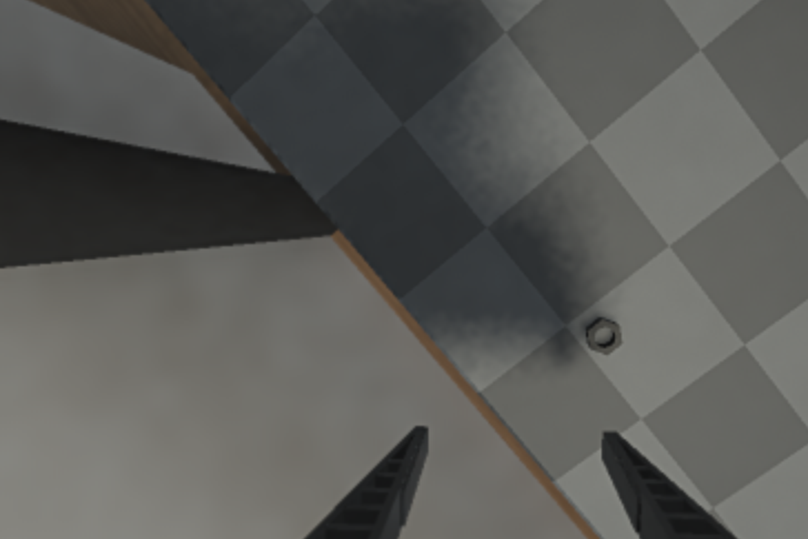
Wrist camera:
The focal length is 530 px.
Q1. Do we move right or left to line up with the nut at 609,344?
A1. right

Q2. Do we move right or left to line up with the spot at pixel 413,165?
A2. left

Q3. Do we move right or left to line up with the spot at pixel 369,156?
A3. left

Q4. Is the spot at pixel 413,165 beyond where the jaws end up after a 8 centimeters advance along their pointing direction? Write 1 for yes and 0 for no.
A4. 0

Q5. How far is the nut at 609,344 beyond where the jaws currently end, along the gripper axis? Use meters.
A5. 0.056 meters

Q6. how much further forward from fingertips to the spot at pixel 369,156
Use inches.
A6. 2.4 inches

